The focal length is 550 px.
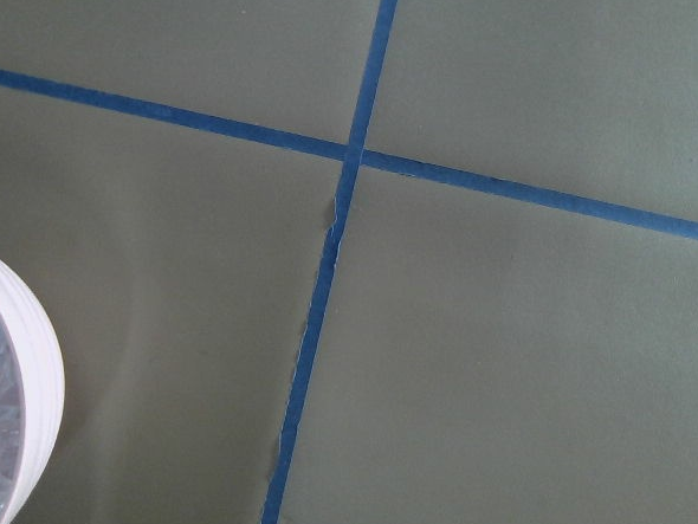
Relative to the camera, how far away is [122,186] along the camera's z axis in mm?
342

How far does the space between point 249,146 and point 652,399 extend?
29.4cm

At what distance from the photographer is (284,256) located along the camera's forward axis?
1.115 ft

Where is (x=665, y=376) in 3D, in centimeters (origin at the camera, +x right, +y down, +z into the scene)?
(19.4, 7.0, 33.5)

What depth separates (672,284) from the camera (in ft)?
1.098

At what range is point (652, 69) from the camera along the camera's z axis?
1.097 feet

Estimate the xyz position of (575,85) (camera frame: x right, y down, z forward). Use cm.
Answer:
(14.0, -10.9, 33.5)

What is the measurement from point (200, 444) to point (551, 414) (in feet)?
0.714

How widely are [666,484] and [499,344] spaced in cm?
13.3

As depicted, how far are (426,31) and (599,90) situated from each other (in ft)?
0.369

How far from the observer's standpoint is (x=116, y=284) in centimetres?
34.2

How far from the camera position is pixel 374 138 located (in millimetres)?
338

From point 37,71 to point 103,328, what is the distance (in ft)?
0.548

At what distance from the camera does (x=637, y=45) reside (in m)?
0.334

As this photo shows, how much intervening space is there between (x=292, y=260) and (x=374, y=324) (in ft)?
0.211

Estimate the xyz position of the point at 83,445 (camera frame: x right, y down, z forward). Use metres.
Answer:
(-0.166, 0.114, 0.343)

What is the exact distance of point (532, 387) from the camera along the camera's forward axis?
1.105 ft

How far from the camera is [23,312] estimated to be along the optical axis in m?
0.262
